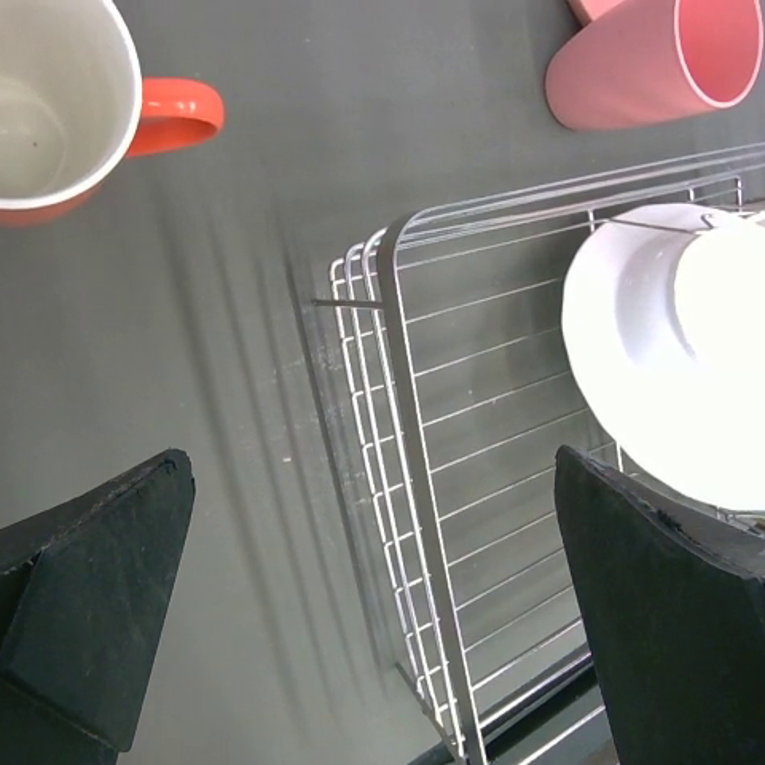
**To reach the mug @ x=657, y=59 in this image, which way should the white dish @ x=725, y=445 go vertically?**
Up

**Which way — left or right — should the gripper slide to line up with the white dish @ x=725, y=445?**
Right

**Which horizontal side of the robot's hand does the mug @ x=657, y=59 occupy in the photo?**
Right

**If we drive the gripper forward 2 inches, do the fingertips stop short of the point where they'd be even with the white dish @ x=725, y=445? Reply YES or NO.**
YES

